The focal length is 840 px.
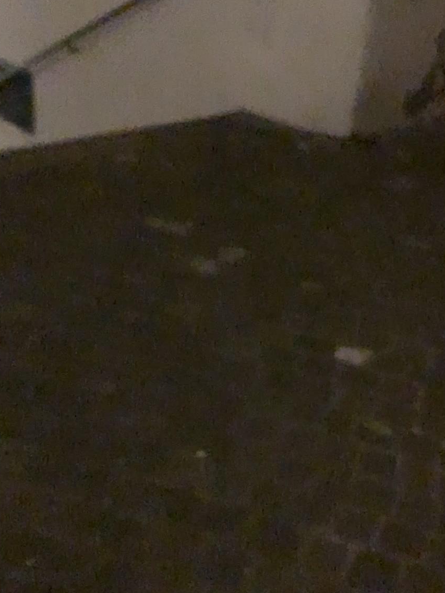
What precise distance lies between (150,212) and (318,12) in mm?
1484

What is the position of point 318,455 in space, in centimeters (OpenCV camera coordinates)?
(23, 37, 198)

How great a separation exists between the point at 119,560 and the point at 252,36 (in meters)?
3.24

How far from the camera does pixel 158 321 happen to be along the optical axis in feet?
8.07

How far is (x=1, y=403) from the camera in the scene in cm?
210

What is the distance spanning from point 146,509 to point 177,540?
11cm

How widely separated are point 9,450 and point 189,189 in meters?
1.68

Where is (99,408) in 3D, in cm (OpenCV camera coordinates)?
(-30, 27, 210)

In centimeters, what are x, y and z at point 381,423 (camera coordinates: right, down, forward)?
(40, 32, 210)

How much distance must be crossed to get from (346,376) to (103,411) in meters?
0.65

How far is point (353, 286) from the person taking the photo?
271cm

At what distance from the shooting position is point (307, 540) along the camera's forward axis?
1745mm

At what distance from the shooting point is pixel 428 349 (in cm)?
241

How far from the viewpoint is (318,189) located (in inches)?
136

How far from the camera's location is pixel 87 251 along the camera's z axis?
9.33ft

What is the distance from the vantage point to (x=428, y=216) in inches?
129

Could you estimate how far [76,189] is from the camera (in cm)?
335
